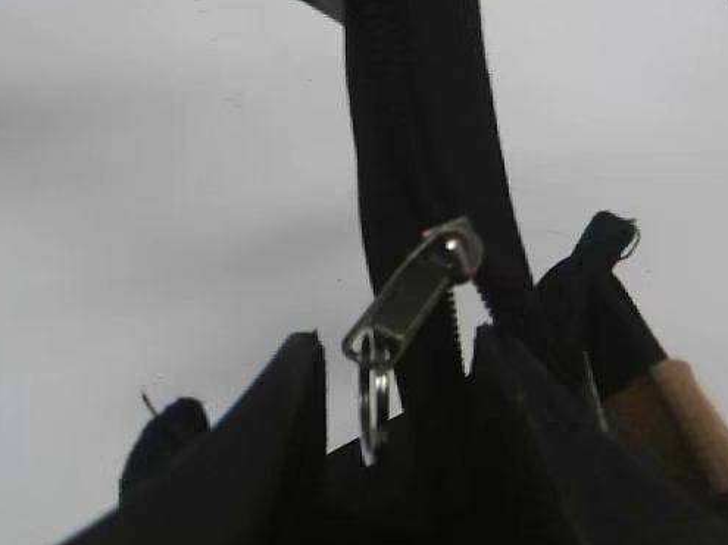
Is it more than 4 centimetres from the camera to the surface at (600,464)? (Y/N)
Y.
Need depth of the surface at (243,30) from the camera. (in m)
0.458 metres.
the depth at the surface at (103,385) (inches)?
12.8 inches.
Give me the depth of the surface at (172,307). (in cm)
34.8 centimetres.
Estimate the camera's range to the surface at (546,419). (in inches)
3.5 inches.
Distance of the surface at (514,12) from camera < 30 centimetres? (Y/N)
N.
